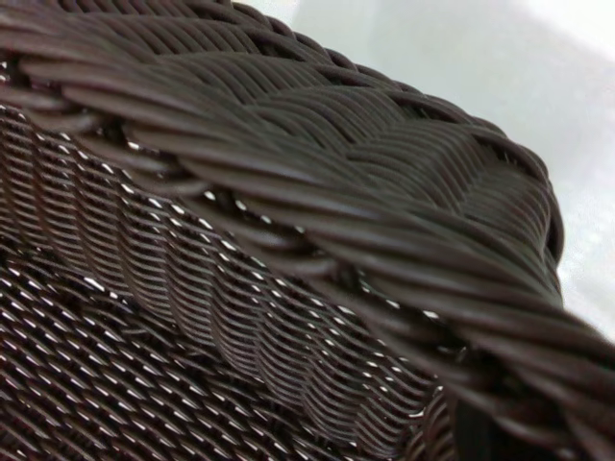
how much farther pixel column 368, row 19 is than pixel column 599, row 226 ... 9 centimeters
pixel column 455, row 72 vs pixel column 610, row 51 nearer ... pixel column 610, row 51
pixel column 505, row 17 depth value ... 32 centimeters
